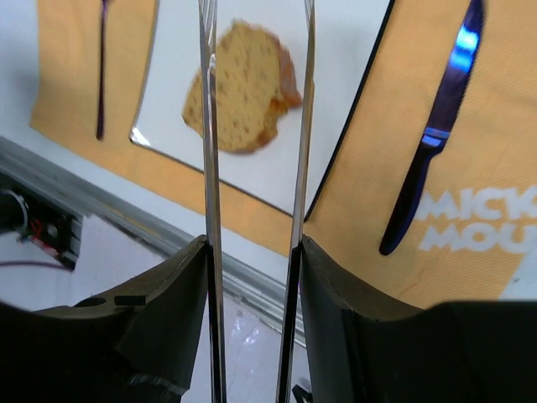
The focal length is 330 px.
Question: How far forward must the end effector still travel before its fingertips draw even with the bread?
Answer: Close to 174mm.

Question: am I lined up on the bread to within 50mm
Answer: Yes.

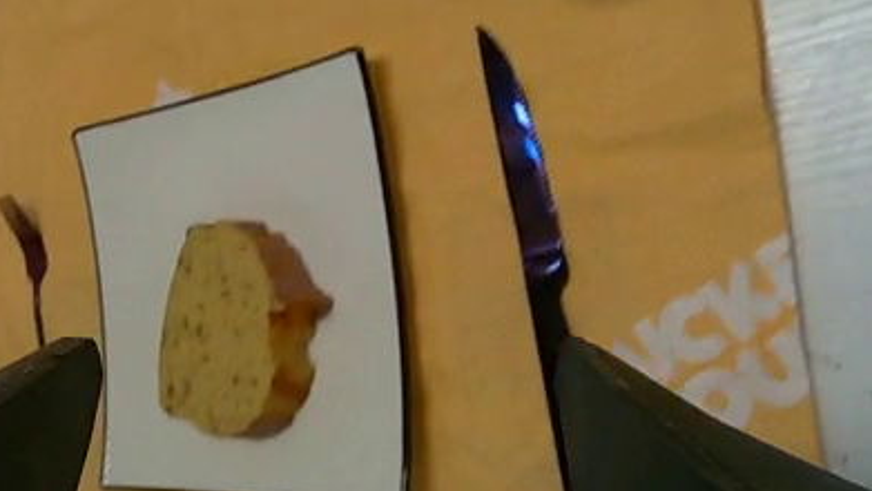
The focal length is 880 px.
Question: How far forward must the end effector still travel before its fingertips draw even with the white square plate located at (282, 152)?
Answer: Close to 235mm.

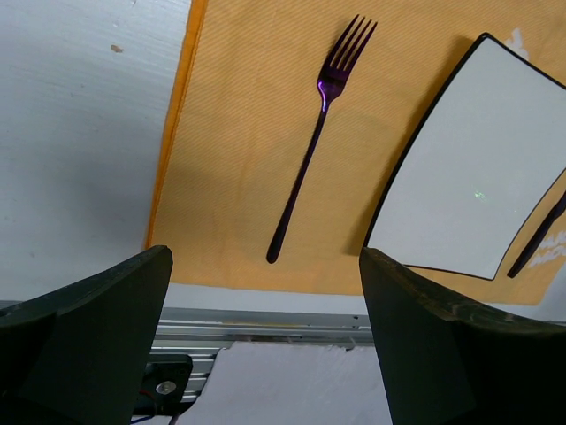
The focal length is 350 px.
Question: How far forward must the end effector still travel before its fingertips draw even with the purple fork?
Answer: Close to 167mm.

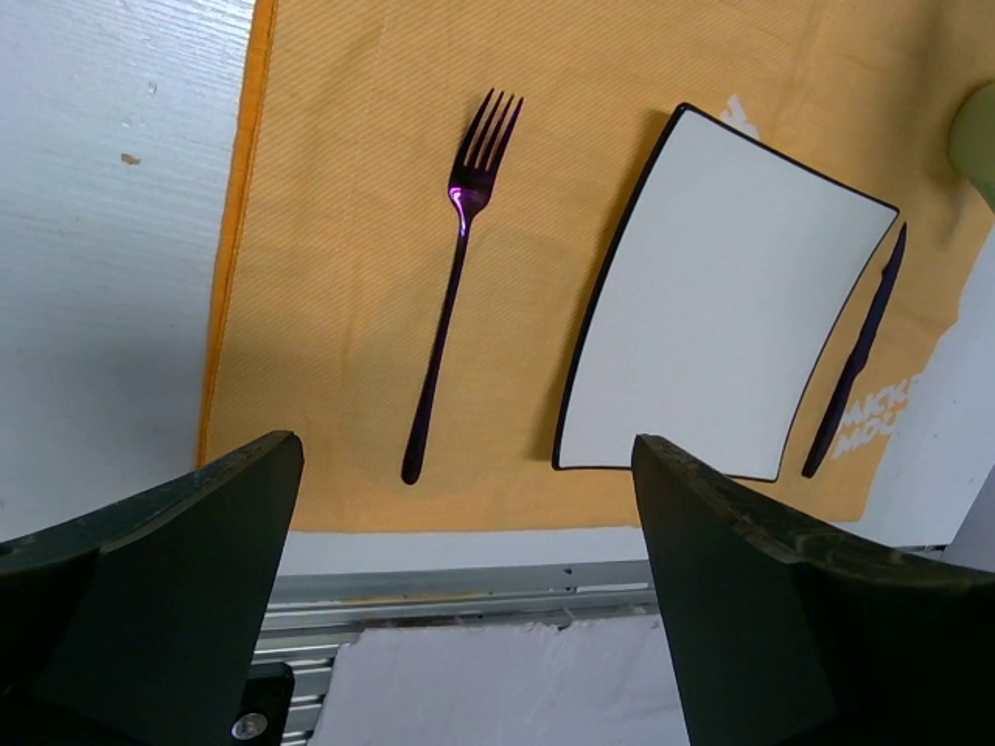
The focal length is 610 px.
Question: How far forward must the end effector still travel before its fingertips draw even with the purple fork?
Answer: Close to 194mm.

